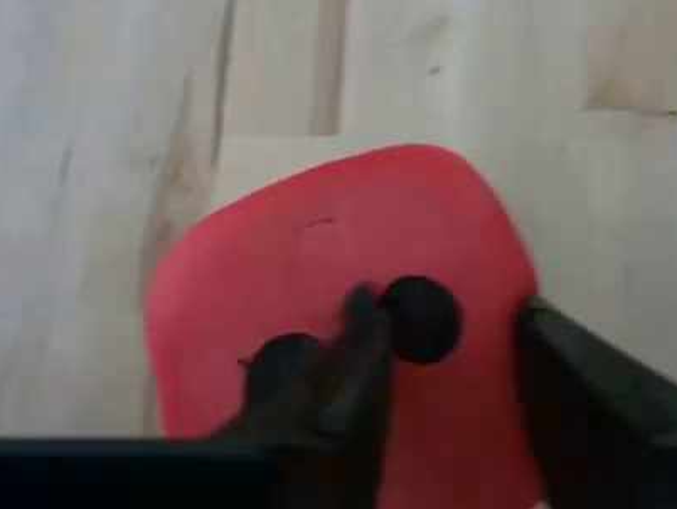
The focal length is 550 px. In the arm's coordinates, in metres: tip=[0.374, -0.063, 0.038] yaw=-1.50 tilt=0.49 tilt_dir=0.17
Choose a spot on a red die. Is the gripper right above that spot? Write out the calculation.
Red die: pixel (335, 295)
Where the gripper would land: (454, 321)
Error right in the image ≈ -0.024 m
Error up in the image ≈ 0.005 m
Image right, in the arm's axes = (cos(yaw), sin(yaw)) = (cos(-1.50), sin(-1.50)) = (0.071, -0.997)
Image up, in the arm's axes = (-sin(yaw), cos(yaw)) = (0.997, 0.071)
Move = error right · image right + error up · image up = -0.024 · (0.071, -0.997) + 0.005 · (0.997, 0.071) = (0.003, 0.024) m
New position = tip + move = (0.374, -0.063) + (0.003, 0.024) = (0.377, -0.039) m
Distance to move = √(0.003² + 0.024²) = 0.024 m
Lined up (within 0.02 m)? 0.024 ≥ 0.02, so no
